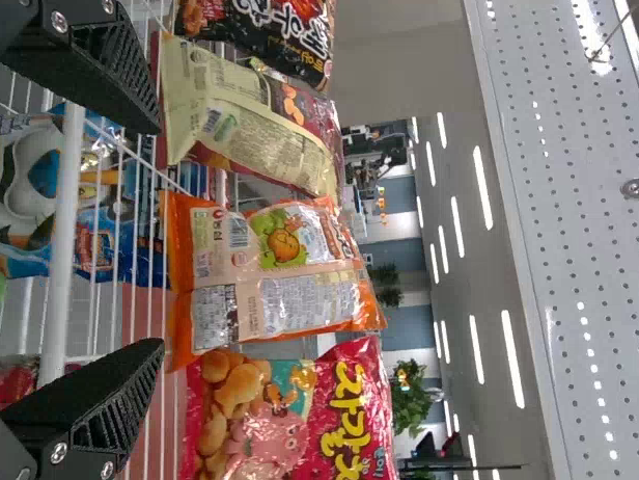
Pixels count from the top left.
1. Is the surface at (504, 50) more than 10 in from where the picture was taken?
yes
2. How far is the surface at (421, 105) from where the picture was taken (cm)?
approximately 230 cm
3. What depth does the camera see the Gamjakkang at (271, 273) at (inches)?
approximately 15 in
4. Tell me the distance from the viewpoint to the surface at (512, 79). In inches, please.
approximately 19 in
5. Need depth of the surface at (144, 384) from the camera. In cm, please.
approximately 12 cm
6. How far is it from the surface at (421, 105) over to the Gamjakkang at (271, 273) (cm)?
approximately 217 cm
